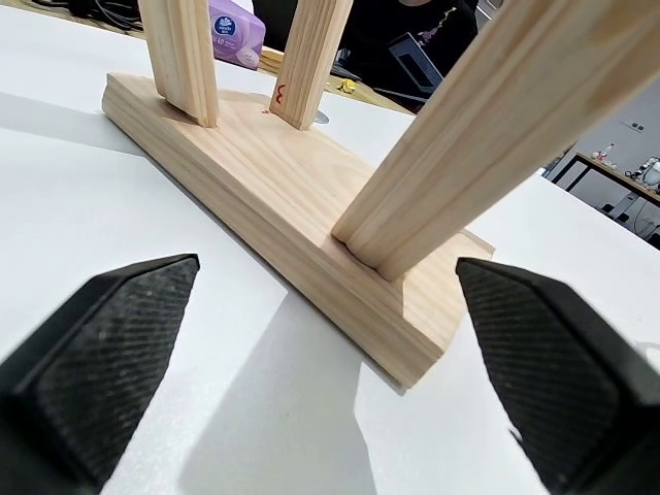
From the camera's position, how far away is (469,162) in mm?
104

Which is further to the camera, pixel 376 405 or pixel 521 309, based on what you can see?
pixel 376 405

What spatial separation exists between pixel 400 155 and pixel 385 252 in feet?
0.14

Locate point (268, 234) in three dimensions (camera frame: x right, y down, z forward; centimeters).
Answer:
(-3.0, -1.0, 15.3)

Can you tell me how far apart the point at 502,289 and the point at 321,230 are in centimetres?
8.8

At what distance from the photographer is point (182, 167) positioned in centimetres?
17.8

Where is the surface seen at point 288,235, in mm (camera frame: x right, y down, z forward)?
(-19, -9, 146)

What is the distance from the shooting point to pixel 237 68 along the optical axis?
0.40 metres

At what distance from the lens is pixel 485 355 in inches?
3.34

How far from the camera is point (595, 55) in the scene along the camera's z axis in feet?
0.25

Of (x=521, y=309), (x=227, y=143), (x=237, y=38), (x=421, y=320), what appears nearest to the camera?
(x=521, y=309)

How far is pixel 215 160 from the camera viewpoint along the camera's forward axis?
0.538ft

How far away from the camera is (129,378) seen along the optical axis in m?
0.07

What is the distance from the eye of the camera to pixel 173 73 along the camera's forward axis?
7.02 inches

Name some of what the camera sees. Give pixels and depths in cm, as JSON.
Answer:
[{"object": "wooden leg", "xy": [308, 51], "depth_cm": 23.3}, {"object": "seat board", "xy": [262, 180], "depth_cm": 16.5}]

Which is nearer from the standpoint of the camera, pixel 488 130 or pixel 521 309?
pixel 521 309

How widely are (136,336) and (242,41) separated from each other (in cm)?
49.4

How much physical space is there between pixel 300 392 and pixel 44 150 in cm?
17.6
